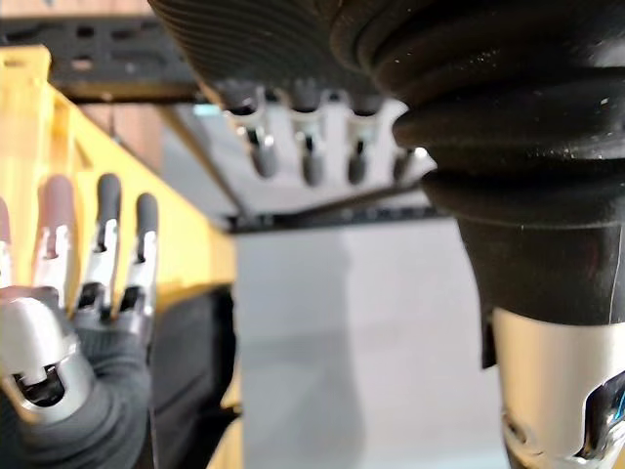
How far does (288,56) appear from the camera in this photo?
7.4 cm

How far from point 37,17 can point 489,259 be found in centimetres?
26.7

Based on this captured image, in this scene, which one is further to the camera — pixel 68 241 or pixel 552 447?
pixel 68 241

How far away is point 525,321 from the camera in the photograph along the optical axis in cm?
7.3

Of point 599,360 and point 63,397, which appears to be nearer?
point 599,360

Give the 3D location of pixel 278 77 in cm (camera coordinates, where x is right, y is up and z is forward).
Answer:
(-1.2, 4.6, 8.2)

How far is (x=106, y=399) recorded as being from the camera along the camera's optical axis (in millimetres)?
116

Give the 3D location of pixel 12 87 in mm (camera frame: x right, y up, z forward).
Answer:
(-165, 83, 155)

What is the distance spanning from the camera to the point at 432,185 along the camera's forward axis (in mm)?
70

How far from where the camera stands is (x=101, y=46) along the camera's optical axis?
170 mm

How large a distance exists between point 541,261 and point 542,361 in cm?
2.7

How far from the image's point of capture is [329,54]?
7.2 centimetres

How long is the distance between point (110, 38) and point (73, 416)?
19.5cm

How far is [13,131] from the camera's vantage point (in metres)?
0.152

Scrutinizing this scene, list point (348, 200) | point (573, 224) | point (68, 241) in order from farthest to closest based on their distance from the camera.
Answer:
point (348, 200)
point (68, 241)
point (573, 224)

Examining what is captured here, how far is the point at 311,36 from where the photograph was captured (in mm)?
67

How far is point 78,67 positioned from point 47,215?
87mm

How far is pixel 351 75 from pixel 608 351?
0.088 m

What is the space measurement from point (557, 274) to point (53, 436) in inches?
6.53

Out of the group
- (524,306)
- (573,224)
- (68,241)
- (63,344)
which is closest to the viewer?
(573,224)

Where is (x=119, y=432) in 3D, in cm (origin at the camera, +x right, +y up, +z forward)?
(-8.1, -7.6, 11.9)

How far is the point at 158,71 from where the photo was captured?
0.568 feet

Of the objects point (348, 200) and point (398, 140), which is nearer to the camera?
point (398, 140)
